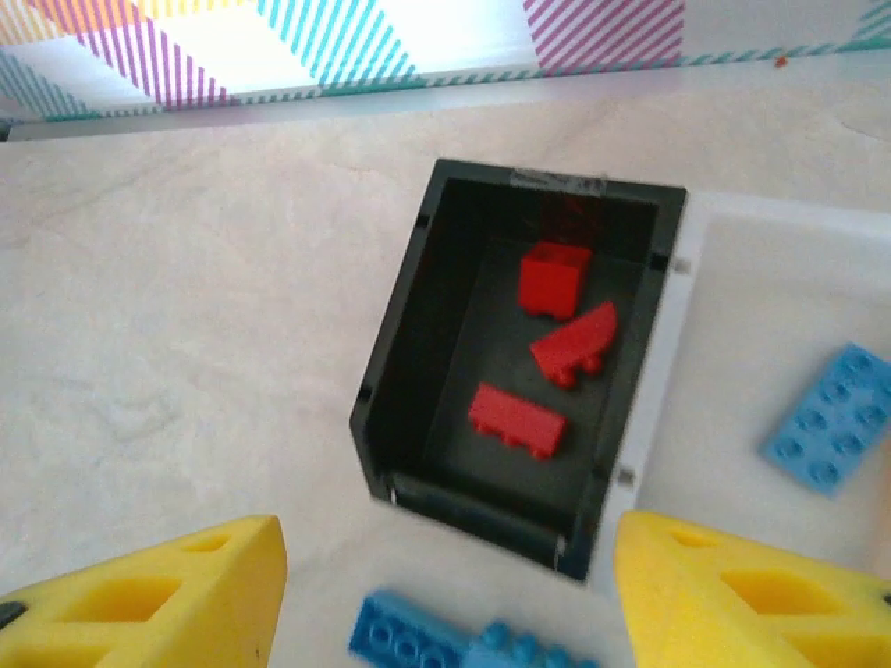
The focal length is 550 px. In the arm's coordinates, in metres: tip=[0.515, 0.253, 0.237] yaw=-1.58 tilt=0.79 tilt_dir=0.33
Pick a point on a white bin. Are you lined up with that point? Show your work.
White bin: pixel (724, 350)
Spot straight below the gripper: (575, 506)
Offset right in the image ≈ 0.081 m
Offset up in the image ≈ 0.077 m
Image right, in the arm's axes = (cos(yaw), sin(yaw)) = (cos(-1.58), sin(-1.58)) = (-0.009, -1.000)
Image up, in the arm's axes = (-sin(yaw), cos(yaw)) = (1.000, -0.009)
Move = offset right × image right + offset up × image up = 0.081 × (-0.009, -1.000) + 0.077 × (1.000, -0.009) = (0.076, -0.082) m
Target = tip + move = (0.515, 0.253) + (0.076, -0.082) = (0.591, 0.171) m
Distance to move = √(0.076² + (-0.082)²) = 0.112 m
Lined up (within 0.02 m)? 0.112 ≥ 0.02, so no
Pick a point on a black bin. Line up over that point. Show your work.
Black bin: pixel (405, 365)
Spot straight below the gripper: (575, 506)
Offset right in the image ≈ -0.074 m
Offset up in the image ≈ 0.070 m
Image right, in the arm's axes = (cos(yaw), sin(yaw)) = (cos(-1.58), sin(-1.58)) = (-0.009, -1.000)
Image up, in the arm's axes = (-sin(yaw), cos(yaw)) = (1.000, -0.009)
Move = offset right × image right + offset up × image up = -0.074 × (-0.009, -1.000) + 0.070 × (1.000, -0.009) = (0.071, 0.073) m
Target = tip + move = (0.515, 0.253) + (0.071, 0.073) = (0.586, 0.326) m
Distance to move = √(0.071² + 0.073²) = 0.102 m
Lined up before the move (within 0.02 m)? 0.102 ≥ 0.02, so no
